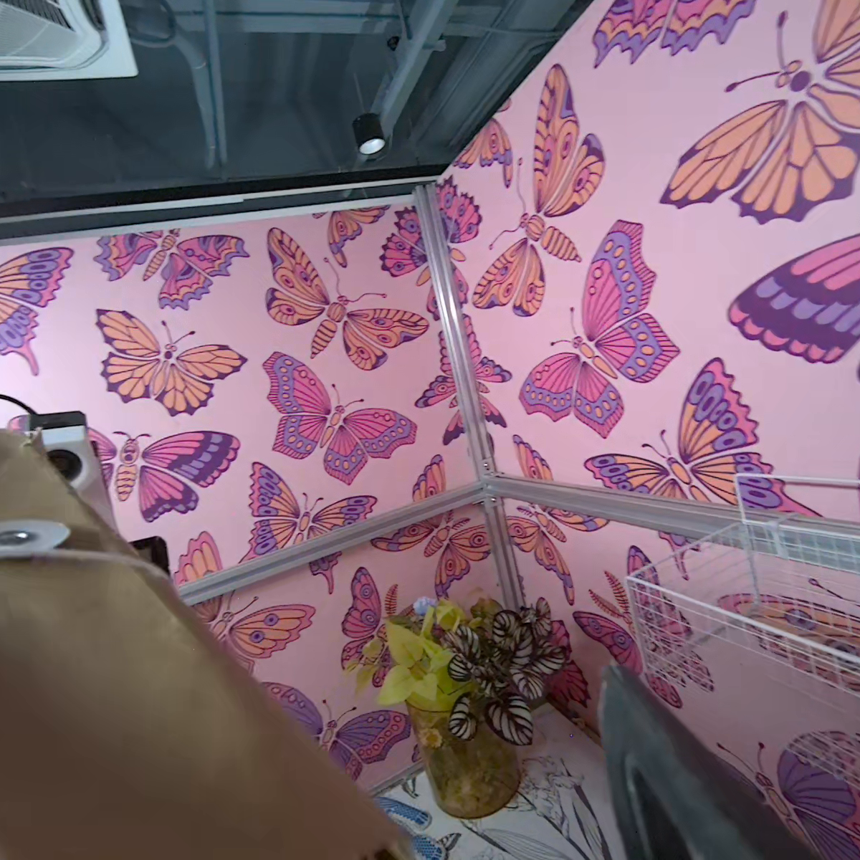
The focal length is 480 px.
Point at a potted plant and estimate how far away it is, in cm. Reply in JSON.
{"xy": [465, 664], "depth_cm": 63.2}
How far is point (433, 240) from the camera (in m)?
0.915
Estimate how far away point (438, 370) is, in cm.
93.8
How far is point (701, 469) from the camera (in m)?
0.530
